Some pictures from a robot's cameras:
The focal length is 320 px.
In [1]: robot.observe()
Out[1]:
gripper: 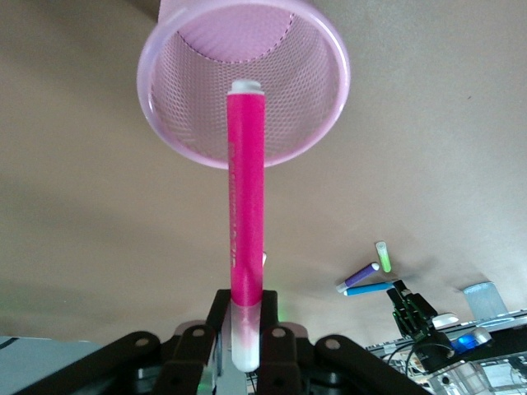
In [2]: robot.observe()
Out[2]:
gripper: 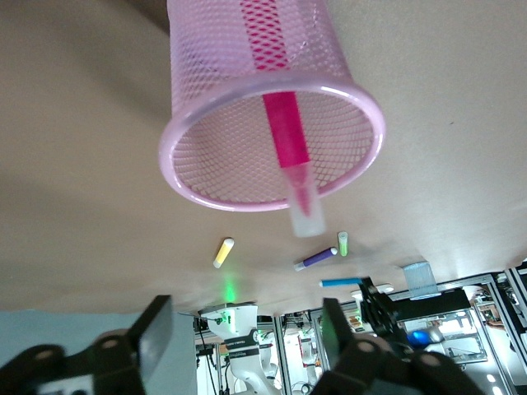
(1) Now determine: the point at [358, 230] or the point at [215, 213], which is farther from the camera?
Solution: The point at [358, 230].
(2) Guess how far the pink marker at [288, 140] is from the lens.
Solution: 13.2 cm.
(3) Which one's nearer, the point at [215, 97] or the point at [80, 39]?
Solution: The point at [215, 97].
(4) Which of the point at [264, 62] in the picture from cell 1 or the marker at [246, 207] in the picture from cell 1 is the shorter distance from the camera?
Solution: The marker at [246, 207] in the picture from cell 1.
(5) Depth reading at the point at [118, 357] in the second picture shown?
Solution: 10.2 cm.
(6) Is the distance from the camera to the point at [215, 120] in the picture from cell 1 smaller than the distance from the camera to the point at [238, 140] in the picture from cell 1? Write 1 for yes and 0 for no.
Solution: 0
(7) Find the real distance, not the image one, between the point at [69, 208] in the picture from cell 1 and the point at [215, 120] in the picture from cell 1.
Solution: 24.3 cm.
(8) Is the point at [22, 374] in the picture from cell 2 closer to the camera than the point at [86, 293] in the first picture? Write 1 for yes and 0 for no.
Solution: 1
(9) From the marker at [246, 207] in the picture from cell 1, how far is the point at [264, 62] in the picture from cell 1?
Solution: 12.5 cm.
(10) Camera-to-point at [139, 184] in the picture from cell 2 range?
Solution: 31.1 cm.
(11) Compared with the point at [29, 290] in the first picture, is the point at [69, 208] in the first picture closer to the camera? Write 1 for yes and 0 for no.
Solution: 1
